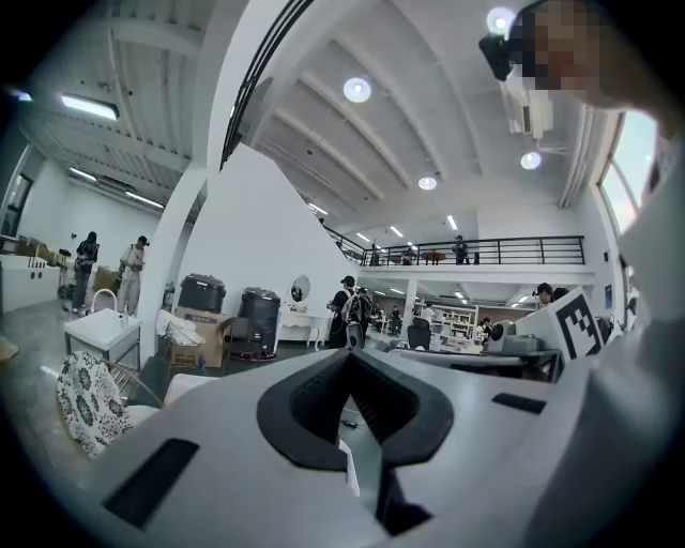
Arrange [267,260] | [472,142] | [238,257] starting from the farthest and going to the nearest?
[472,142], [267,260], [238,257]

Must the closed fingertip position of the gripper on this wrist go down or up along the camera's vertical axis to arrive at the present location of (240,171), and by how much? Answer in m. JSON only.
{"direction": "up", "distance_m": 1.918}

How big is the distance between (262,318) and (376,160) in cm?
614.0

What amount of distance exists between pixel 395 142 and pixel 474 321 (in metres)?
5.954

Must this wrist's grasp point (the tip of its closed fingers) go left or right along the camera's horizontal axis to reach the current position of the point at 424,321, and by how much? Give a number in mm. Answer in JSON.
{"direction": "right", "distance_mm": 1274}

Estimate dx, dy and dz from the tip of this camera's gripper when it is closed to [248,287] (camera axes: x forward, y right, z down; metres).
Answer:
(2.229, -1.527, 0.189)

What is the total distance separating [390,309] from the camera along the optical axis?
7.995 metres

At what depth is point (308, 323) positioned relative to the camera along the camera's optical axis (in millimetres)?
3072

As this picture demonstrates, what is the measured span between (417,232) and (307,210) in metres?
6.173

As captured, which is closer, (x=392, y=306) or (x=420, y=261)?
(x=420, y=261)

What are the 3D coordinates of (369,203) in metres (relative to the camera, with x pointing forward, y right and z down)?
(7.404, 1.203, -3.297)

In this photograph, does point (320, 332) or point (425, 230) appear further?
point (425, 230)

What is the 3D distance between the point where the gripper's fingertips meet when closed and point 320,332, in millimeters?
3494

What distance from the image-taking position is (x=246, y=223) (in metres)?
2.544

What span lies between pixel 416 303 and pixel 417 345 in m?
2.877

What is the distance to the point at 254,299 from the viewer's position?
6.758 feet

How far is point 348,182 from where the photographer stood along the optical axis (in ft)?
21.154

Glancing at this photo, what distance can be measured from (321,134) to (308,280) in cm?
501.0

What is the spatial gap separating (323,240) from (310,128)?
415.8 centimetres

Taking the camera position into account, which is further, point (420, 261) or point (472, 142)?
point (420, 261)

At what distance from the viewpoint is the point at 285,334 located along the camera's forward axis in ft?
9.916

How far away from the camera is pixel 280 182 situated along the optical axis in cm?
299.0

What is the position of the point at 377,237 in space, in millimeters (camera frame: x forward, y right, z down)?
(8900, 1830, -1982)

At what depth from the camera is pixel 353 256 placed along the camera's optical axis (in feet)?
23.480

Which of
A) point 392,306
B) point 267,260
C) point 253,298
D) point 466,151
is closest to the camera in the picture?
point 253,298

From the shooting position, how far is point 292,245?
3.199 m

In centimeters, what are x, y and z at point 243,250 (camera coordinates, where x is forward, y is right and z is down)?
(251.5, -174.6, -36.6)
